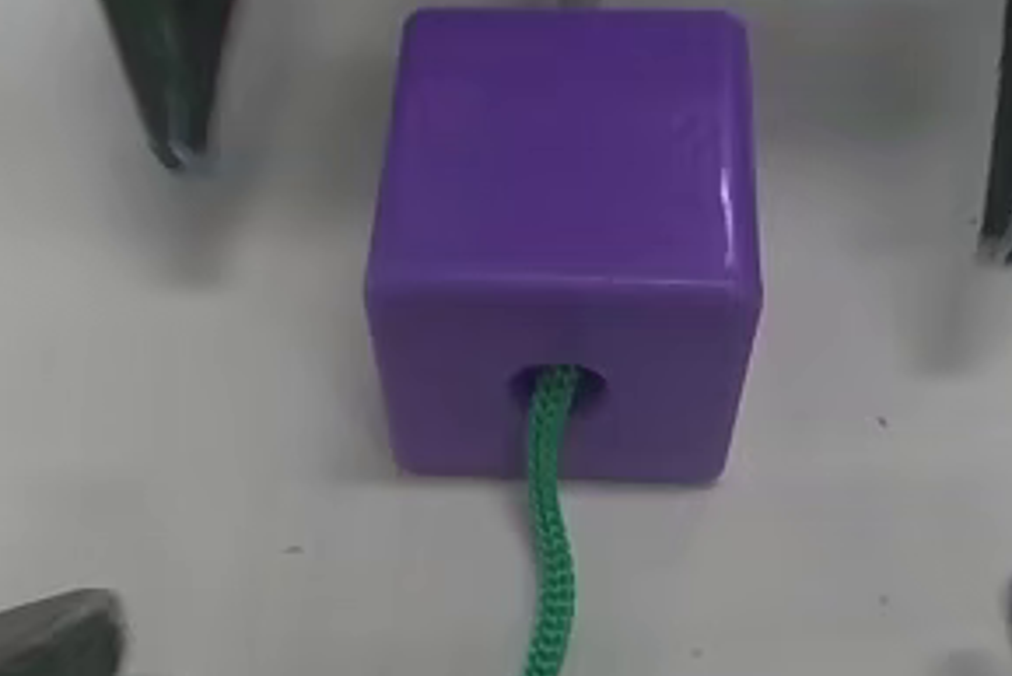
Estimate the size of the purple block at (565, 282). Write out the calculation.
Actual span ~ 3.6 cm
Edge pixels: (565, 12), (565, 471)
Span in the image = 471 - 12 = 459 px
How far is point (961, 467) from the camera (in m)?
0.117
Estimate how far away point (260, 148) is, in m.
0.139
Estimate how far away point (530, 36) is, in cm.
10.6
